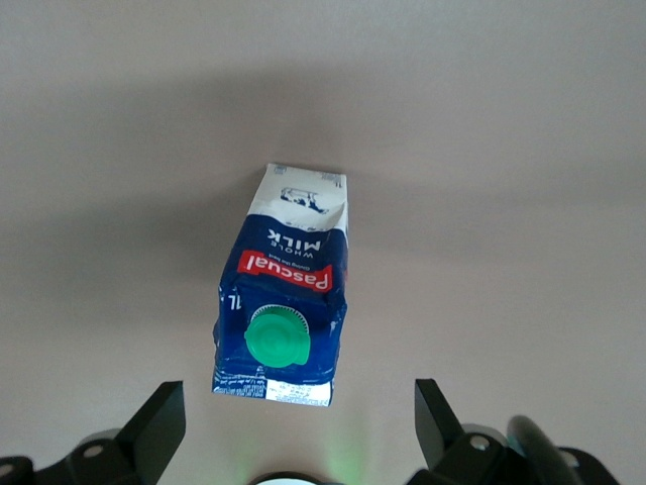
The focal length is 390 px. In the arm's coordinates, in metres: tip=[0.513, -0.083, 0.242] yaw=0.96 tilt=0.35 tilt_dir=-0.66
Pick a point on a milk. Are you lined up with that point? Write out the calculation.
Milk: at (283, 303)
Spot straight below the gripper: (305, 320)
Error right in the picture ~ -0.012 m
Error up in the picture ~ 0.004 m
Picture right, in the arm's axes = (cos(yaw), sin(yaw)) = (cos(0.96), sin(0.96)) = (0.574, 0.819)
Picture up, in the arm's axes = (-sin(yaw), cos(yaw)) = (-0.819, 0.574)
Move = error right * picture right + error up * picture up = -0.012 * (0.574, 0.819) + 0.004 * (-0.819, 0.574) = (-0.010, -0.008) m
New position = tip + move = (0.513, -0.083) + (-0.010, -0.008) = (0.503, -0.091) m
Distance to move = sqrt((-0.010)**2 + (-0.008)**2) = 0.013 m
Lined up (within 0.02 m)? 0.013 < 0.02, so yes
